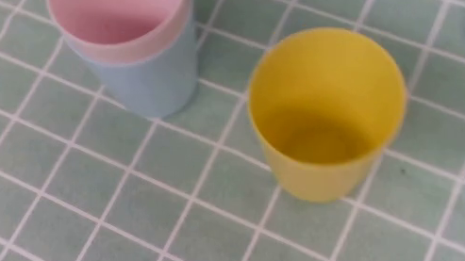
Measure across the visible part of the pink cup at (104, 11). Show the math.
Actual size ≈ 7.7 cm
Endpoints: (50, 11), (190, 11)
Size in pixels = 190 − 50 = 140 px
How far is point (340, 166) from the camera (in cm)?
27.9
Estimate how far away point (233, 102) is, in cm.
39.2
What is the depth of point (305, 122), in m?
0.37
